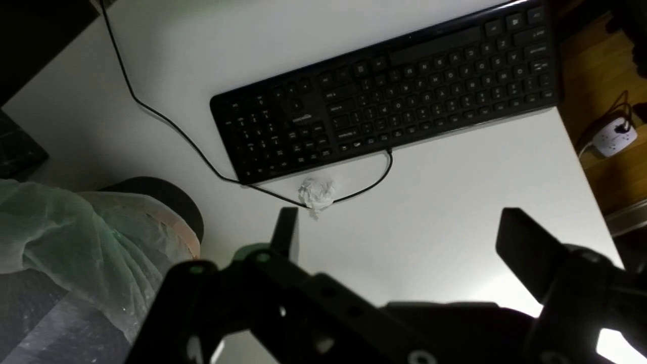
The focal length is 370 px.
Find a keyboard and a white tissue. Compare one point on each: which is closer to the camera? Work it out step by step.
Keyboard: pixel (463, 74), depth ≈ 46.5 cm
White tissue: pixel (317, 188), depth ≈ 54.8 cm
Depths: 46.5 < 54.8
Closer to the camera: keyboard
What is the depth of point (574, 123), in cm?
123.5
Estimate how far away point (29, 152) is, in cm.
59.0
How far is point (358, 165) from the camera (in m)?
0.552
